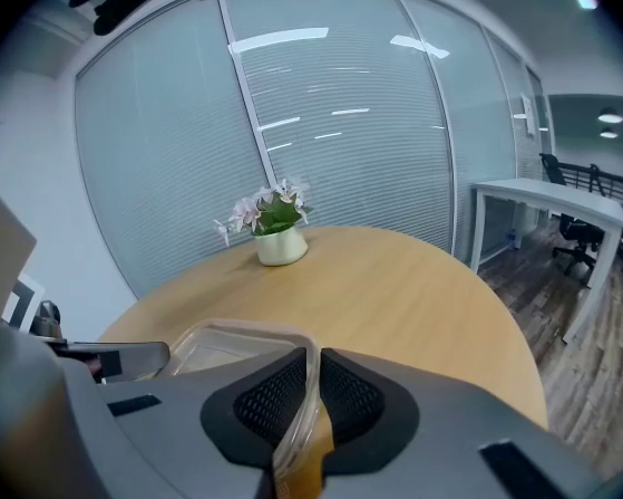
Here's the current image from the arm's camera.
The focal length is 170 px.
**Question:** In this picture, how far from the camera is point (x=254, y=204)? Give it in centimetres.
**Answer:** 33.9 centimetres from the camera.

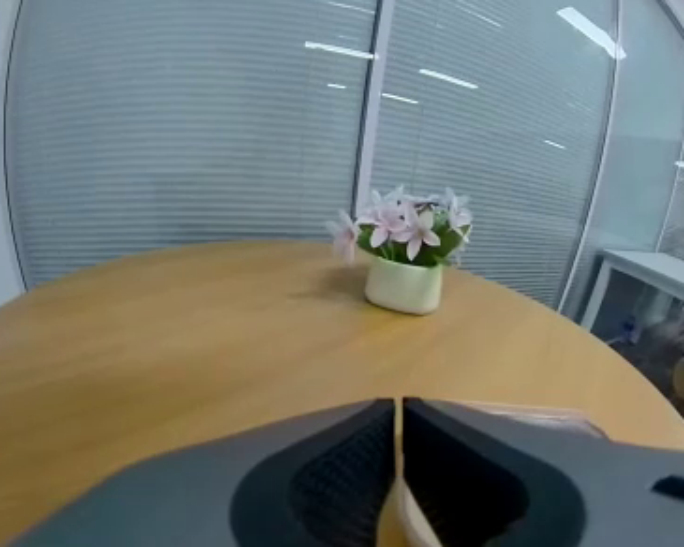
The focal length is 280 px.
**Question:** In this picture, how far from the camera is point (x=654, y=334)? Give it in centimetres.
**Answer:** 156.7 centimetres from the camera.

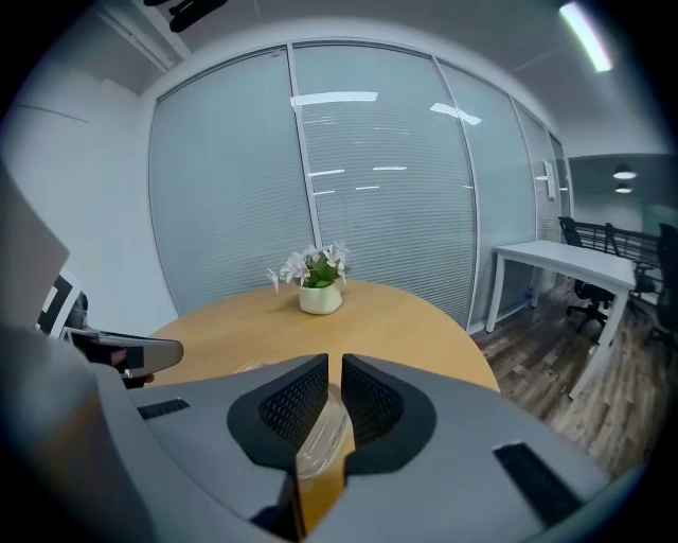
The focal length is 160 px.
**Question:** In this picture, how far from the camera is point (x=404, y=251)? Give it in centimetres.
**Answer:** 88.0 centimetres from the camera.

